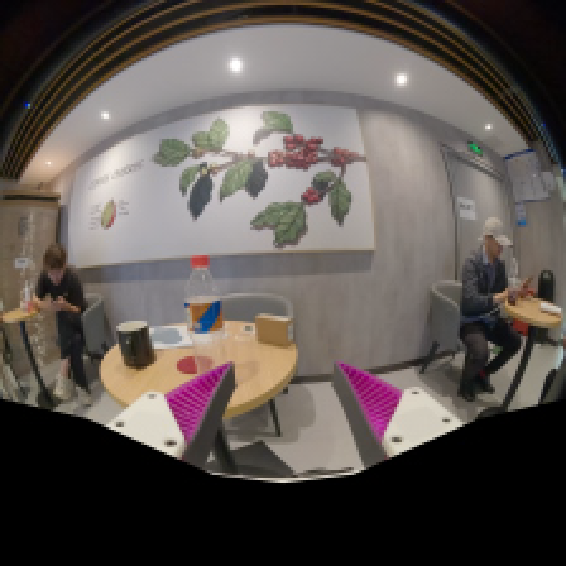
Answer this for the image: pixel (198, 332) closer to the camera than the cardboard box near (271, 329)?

yep

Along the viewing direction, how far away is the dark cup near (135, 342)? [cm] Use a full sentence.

Looking through the camera, the dark cup near (135, 342) is about 41.2 cm away.

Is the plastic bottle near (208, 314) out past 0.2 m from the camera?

yep

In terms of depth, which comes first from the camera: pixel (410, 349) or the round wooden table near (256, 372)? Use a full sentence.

Out of pixel (410, 349) and the round wooden table near (256, 372), closest to the camera is the round wooden table near (256, 372).

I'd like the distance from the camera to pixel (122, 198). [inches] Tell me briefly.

Pixel (122, 198) has a depth from the camera of 56.1 in.

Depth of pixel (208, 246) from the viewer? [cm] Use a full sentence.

Seen from the camera, pixel (208, 246) lies at a depth of 149.5 cm.

